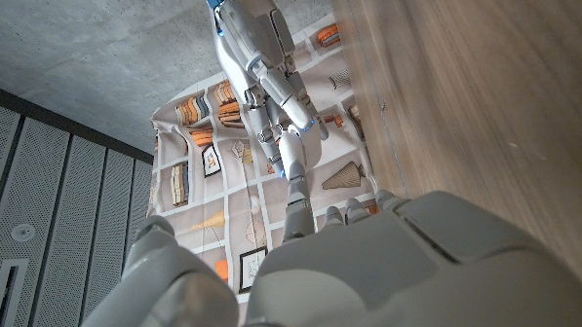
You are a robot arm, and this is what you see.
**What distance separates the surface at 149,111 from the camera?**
Somewhere near 1.320 meters.

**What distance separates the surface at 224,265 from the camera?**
Somewhere near 0.691 meters.

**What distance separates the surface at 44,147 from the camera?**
Somewhere near 1.145 meters.

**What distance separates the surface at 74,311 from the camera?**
Somewhere near 1.074 meters.

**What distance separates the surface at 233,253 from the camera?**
Somewhere near 0.696 meters.

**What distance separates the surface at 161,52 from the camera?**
Somewhere near 0.990 meters.

